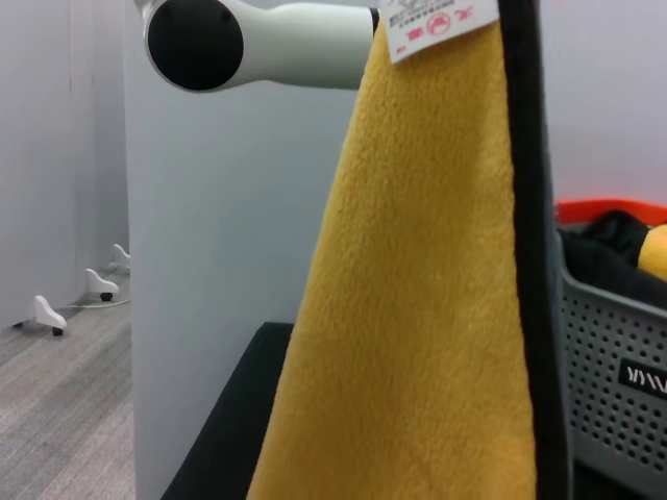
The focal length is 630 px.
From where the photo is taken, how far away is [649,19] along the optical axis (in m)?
0.633

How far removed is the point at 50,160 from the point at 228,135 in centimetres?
174.2

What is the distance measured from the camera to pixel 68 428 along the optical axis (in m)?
1.726

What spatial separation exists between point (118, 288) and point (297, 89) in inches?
82.77

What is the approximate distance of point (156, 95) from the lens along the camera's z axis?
2.270ft

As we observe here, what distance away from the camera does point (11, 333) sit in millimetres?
2178

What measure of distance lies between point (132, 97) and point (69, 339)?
170.8 cm

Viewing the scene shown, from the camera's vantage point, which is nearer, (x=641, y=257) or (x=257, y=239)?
(x=641, y=257)

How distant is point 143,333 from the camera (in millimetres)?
778

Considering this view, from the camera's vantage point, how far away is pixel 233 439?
52.9 cm

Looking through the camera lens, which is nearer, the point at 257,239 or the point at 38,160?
the point at 257,239

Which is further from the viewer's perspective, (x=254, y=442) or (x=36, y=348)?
(x=36, y=348)

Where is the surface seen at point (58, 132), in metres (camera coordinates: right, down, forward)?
(-0.981, -0.420, 2.224)

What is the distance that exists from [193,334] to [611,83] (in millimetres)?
545

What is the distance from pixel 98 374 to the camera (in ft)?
6.526

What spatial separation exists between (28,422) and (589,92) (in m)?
1.666

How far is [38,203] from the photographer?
2.152 metres

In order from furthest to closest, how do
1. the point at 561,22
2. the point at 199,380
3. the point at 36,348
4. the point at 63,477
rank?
the point at 36,348 > the point at 63,477 > the point at 199,380 > the point at 561,22

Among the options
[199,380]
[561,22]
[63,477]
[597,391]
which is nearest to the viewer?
[597,391]

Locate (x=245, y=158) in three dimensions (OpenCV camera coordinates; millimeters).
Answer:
(-105, -105, 702)

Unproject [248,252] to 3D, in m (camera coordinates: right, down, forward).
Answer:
(-0.106, 0.000, 0.733)

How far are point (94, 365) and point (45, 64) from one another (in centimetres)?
100.6

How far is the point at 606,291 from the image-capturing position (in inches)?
18.94
